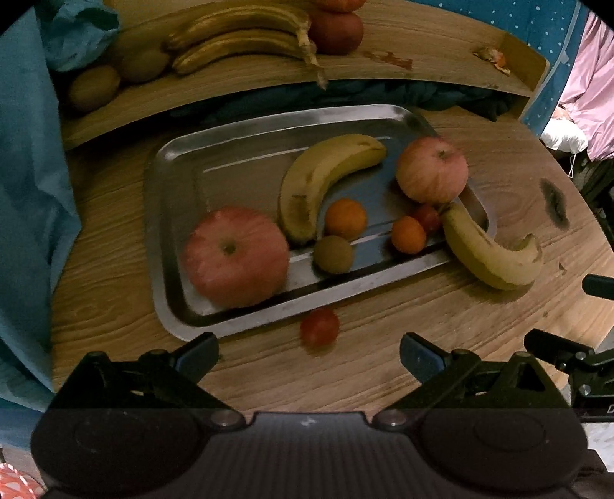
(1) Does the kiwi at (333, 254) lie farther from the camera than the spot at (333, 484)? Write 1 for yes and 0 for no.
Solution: 1
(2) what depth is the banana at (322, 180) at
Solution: 8.4 inches from the camera.
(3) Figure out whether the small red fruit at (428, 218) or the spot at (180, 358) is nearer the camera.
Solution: The spot at (180, 358) is nearer.
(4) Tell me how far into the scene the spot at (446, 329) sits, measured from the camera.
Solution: Its depth is about 7.6 inches.
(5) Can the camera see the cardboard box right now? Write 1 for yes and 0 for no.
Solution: 0
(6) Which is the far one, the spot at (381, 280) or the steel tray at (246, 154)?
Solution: That's the steel tray at (246, 154).
